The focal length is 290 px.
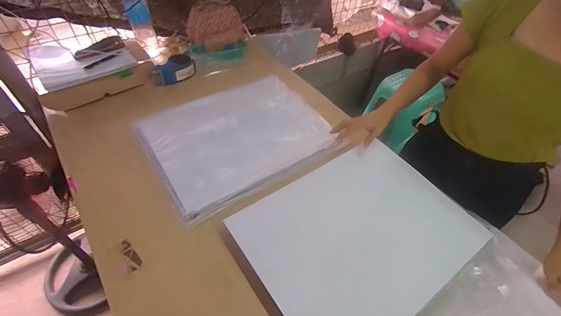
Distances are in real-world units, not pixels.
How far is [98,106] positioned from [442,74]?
1.093 metres

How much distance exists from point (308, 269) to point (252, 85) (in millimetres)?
700

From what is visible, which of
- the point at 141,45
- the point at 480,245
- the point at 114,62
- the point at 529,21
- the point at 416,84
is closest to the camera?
the point at 529,21

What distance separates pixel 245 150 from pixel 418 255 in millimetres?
525

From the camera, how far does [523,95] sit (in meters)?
0.612

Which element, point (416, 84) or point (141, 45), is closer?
point (416, 84)

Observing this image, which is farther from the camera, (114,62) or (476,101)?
(114,62)

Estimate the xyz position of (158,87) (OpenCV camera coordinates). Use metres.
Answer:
(-0.450, -0.262, 1.080)

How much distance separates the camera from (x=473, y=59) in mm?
669

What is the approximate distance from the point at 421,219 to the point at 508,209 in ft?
1.104

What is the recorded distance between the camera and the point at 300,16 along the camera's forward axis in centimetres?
177.7

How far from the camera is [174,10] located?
3.945ft

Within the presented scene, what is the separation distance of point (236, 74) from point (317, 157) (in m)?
0.542

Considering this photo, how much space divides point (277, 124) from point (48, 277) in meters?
1.467

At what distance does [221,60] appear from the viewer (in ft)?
3.920

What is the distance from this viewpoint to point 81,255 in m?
1.481

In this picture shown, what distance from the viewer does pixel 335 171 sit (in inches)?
31.11

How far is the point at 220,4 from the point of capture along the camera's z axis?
1238 millimetres

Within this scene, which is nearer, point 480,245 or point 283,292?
point 283,292

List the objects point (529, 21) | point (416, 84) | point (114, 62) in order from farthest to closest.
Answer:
point (114, 62)
point (416, 84)
point (529, 21)

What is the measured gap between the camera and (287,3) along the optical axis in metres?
1.576

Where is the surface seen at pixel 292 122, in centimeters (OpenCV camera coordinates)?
(3.9, -12.0, 98.3)

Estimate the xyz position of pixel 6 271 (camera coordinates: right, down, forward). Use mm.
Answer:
(-1424, 591, 1519)
